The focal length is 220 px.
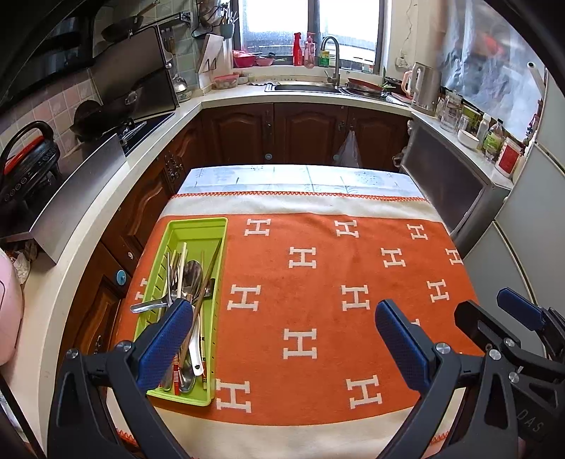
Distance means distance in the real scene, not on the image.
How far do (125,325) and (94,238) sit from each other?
18.1 cm

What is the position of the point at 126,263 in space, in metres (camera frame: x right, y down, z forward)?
(-0.384, 0.060, 0.439)

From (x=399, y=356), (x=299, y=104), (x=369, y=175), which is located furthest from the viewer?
(x=299, y=104)

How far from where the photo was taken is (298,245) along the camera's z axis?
39.0cm

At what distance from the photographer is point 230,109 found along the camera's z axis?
2.893 feet

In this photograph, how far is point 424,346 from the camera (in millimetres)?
66

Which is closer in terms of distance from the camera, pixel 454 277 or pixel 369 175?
pixel 454 277

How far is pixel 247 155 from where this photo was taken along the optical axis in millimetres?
1079

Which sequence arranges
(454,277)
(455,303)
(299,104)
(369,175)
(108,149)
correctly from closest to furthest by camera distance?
1. (455,303)
2. (454,277)
3. (108,149)
4. (369,175)
5. (299,104)

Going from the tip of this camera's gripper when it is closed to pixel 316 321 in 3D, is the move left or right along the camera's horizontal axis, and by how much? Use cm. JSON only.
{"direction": "right", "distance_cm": 5.2}

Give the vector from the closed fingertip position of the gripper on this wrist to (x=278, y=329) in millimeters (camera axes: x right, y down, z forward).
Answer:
(-4, 93, 160)

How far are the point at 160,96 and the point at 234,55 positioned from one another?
72.0 centimetres

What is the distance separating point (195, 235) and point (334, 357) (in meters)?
0.319

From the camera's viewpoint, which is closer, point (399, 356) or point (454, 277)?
point (399, 356)

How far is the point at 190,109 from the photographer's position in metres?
0.745

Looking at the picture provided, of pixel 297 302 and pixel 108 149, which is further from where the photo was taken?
pixel 108 149

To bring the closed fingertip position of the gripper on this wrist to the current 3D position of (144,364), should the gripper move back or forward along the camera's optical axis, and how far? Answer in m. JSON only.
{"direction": "back", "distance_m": 0.070}

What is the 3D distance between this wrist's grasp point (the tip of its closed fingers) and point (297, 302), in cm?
20.0

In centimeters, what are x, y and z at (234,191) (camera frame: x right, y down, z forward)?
(-11.1, -11.6, 50.2)

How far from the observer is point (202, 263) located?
0.358 meters

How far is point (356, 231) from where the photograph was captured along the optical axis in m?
0.413

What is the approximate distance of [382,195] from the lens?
50.2 centimetres

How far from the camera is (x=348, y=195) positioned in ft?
1.600

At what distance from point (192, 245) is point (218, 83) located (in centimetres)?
115.7

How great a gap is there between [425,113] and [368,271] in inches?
43.83

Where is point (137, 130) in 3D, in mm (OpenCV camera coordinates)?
(-551, -420, 623)

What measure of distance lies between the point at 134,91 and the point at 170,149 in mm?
268
